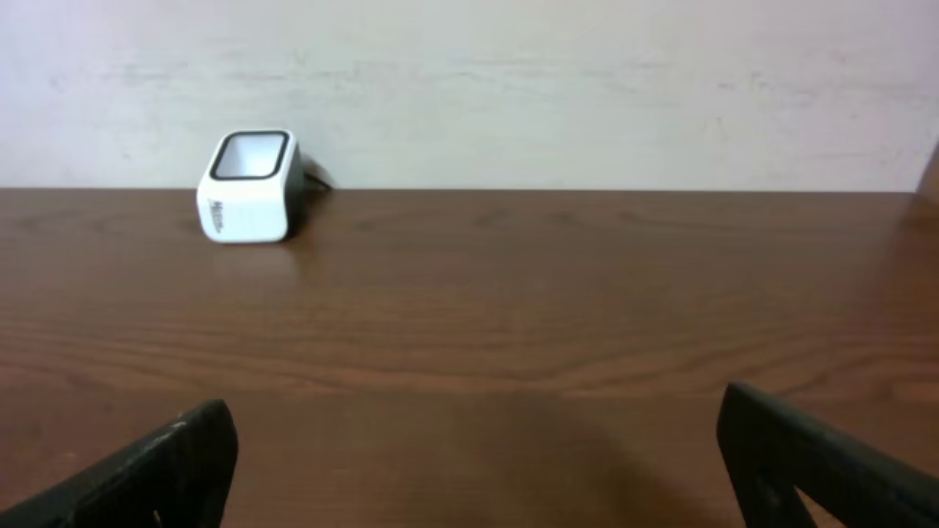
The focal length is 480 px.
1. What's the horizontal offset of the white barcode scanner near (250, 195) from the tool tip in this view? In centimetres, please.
21.5 cm left
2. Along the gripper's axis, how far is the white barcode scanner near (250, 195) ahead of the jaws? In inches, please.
~14.9 in
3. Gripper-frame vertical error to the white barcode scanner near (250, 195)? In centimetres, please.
6.4 cm down
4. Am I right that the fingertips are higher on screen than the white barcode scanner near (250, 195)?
no
